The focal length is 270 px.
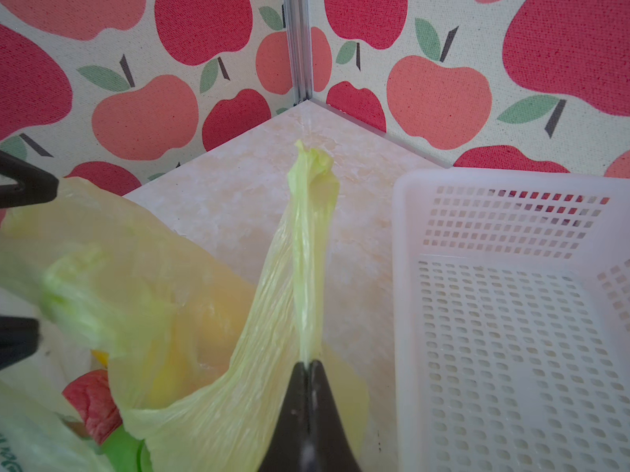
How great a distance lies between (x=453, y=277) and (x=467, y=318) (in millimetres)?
48

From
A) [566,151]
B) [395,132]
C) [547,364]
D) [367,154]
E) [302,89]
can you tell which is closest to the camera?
[547,364]

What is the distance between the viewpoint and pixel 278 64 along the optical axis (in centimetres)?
60.4

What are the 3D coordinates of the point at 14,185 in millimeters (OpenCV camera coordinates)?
(-159, -25, 134)

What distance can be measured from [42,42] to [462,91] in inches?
24.19

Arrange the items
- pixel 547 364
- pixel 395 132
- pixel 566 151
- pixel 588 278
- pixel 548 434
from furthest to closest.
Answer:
pixel 395 132 > pixel 566 151 > pixel 588 278 > pixel 547 364 > pixel 548 434

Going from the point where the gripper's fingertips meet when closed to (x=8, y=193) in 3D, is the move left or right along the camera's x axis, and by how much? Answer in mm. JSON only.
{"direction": "left", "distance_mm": 155}

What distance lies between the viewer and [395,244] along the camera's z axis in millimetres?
243

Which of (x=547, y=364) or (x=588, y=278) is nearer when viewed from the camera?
(x=547, y=364)

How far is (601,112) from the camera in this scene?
0.316 meters

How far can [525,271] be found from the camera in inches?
12.96

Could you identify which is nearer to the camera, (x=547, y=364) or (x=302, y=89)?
(x=547, y=364)

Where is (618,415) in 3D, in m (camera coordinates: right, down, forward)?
(0.263, 0.146, 0.244)

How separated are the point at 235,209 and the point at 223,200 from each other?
0.105 feet

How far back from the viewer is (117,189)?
0.510m

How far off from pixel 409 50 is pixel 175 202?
0.464 m

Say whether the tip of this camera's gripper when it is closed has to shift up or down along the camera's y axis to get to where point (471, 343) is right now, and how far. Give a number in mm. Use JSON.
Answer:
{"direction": "down", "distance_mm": 58}

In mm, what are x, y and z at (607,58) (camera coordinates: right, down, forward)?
(319, -182, 290)

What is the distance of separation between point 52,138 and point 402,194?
541mm

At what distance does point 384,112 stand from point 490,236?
0.329m

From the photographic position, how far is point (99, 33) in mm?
375

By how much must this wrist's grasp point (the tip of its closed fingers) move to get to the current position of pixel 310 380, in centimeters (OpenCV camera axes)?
(0.3, -0.5, -1.3)

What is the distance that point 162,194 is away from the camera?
461 mm

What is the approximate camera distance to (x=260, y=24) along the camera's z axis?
0.527 m

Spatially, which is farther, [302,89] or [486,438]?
[302,89]

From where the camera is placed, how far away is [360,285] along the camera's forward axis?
33.7 cm

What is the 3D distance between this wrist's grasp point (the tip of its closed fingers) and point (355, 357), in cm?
21.2
